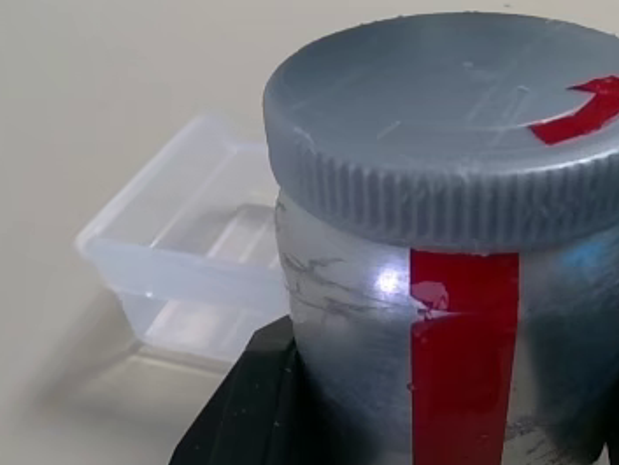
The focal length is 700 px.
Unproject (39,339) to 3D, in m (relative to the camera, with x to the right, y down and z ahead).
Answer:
(-0.091, 0.037, 0.246)

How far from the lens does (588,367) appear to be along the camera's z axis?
0.083 meters

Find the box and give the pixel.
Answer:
(186, 236)

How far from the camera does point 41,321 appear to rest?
25.2 cm

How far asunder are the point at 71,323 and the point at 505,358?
0.204 m

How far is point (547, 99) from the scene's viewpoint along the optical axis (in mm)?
78

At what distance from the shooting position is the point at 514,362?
78 mm

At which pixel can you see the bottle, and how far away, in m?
(467, 346), 0.076 m

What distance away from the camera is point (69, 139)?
1.173 feet

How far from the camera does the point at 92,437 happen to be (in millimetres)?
214

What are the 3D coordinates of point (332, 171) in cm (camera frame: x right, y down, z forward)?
(0.3, -0.6, 7.2)

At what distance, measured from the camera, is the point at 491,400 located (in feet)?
0.263

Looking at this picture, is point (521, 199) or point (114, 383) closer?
point (521, 199)

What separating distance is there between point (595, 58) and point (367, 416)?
0.181 ft

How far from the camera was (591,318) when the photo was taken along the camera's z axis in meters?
0.078

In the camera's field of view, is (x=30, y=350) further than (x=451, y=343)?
Yes

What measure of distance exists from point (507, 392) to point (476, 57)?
4.3 cm

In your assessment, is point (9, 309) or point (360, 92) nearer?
point (360, 92)

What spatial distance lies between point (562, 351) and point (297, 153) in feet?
0.127
